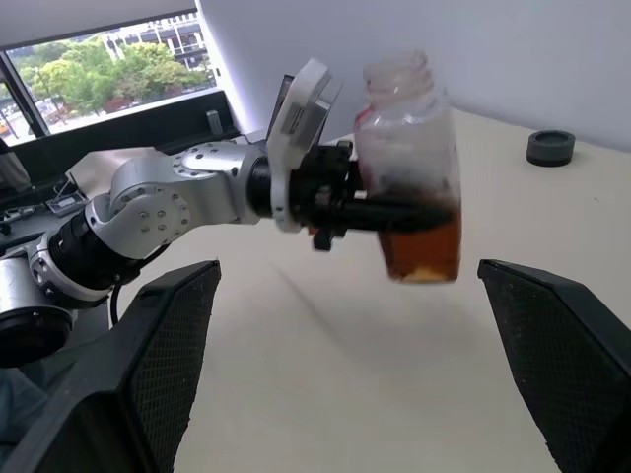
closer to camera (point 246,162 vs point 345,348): point 246,162
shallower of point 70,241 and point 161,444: point 161,444
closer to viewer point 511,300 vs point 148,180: point 511,300
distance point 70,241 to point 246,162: 14.6 centimetres
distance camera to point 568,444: 6.9 centimetres
